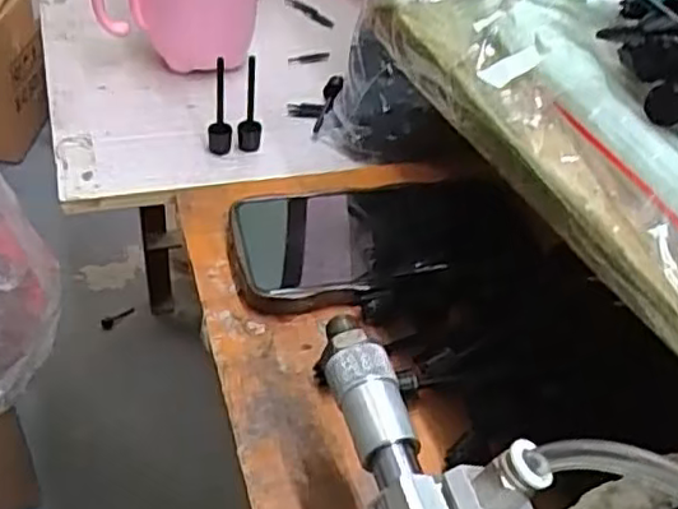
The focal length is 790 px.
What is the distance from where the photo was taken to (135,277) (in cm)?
139.9

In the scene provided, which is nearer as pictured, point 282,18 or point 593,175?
point 593,175

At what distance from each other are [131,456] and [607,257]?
1.245 metres

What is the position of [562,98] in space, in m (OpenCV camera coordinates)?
(0.083, -0.058, 0.293)

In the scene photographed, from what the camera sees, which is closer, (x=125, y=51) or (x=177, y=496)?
(x=125, y=51)

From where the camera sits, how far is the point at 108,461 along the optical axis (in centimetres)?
136.1

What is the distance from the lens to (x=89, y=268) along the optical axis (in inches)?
55.64

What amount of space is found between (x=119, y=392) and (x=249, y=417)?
41.54 inches

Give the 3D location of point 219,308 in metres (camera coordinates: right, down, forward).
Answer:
(-0.060, 0.027, 0.398)

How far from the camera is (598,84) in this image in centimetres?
28.9

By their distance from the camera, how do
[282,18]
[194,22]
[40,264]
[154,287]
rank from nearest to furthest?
[194,22] → [282,18] → [40,264] → [154,287]

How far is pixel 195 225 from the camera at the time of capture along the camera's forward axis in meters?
0.441

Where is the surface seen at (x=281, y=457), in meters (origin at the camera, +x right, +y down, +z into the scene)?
(-0.025, 0.087, 0.337)

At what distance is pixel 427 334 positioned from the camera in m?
0.392

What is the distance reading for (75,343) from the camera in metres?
1.306

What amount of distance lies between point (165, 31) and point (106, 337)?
34.08 inches

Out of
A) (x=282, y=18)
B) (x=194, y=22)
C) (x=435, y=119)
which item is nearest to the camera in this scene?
(x=435, y=119)

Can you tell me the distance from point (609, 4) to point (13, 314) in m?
0.685

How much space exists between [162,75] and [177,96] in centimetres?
2.6

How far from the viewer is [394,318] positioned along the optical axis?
39.0cm

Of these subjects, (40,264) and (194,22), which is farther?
(40,264)

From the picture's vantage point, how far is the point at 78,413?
4.390 feet

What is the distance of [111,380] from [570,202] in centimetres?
118.4
